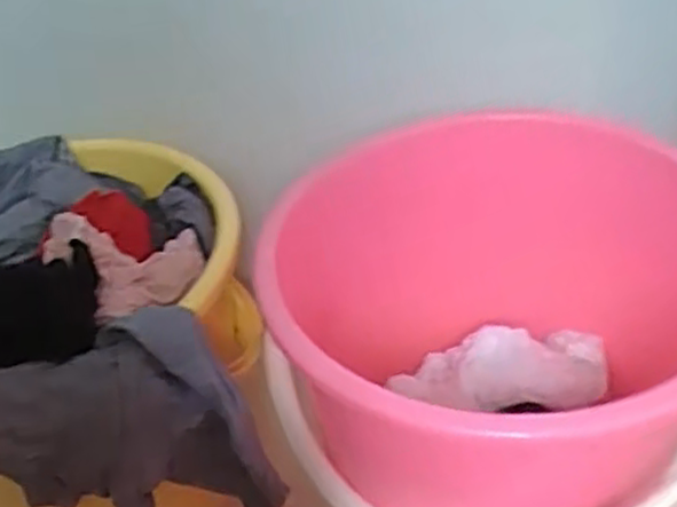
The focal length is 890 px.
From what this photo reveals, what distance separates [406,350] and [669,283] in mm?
257

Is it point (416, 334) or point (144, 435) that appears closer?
point (144, 435)

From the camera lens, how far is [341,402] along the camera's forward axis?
54.7 centimetres

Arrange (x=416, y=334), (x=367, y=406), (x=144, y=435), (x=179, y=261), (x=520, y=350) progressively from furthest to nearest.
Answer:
1. (x=416, y=334)
2. (x=520, y=350)
3. (x=179, y=261)
4. (x=144, y=435)
5. (x=367, y=406)

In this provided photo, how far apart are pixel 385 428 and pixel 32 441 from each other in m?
0.24

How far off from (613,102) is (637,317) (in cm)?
22.4

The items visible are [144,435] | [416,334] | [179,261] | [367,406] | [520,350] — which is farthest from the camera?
[416,334]

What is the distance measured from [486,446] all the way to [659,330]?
0.39 metres

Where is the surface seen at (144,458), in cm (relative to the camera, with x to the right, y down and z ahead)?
(-13.6, 14.4, 61.2)

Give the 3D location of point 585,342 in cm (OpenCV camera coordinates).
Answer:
(22.4, 8.2, 82.4)

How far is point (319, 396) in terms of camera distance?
1.859 ft

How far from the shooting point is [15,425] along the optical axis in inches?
22.85

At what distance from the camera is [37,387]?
57.4cm

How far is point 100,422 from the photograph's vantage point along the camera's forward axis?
0.59 meters

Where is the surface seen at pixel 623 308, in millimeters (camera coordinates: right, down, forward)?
(269, 53, 863)

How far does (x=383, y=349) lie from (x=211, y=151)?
27.4cm

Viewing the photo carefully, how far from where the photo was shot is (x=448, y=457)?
0.55 metres

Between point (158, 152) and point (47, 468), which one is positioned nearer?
point (47, 468)

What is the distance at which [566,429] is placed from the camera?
518 mm

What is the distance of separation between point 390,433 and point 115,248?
0.27 meters

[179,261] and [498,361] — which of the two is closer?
[179,261]

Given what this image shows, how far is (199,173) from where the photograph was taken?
743 millimetres

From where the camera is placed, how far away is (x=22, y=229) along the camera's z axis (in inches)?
30.06
